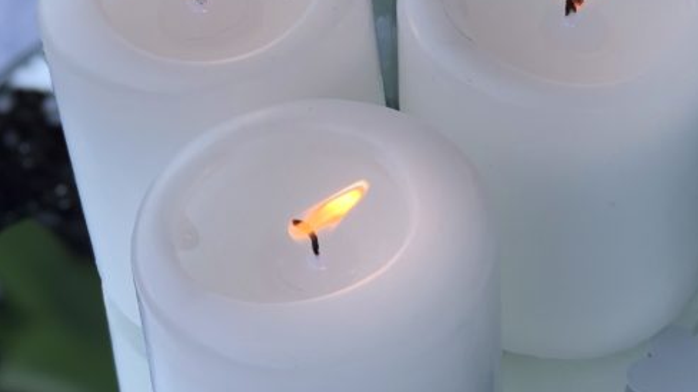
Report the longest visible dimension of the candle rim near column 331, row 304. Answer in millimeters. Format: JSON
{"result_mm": 69}
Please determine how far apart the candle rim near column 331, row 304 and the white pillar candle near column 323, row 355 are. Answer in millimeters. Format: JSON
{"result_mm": 11}
